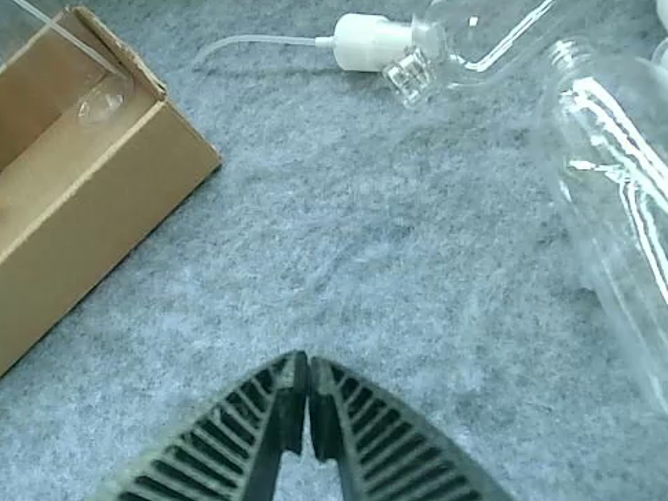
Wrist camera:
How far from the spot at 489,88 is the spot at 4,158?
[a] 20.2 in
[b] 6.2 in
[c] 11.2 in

c

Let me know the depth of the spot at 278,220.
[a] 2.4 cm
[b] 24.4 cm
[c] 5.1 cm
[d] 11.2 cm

b

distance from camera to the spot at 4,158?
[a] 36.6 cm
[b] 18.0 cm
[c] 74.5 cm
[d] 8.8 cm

a

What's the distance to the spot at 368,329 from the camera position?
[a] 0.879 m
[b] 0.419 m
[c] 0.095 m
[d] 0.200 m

d

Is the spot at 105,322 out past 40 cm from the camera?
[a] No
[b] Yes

a

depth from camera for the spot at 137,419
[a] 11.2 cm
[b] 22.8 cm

b

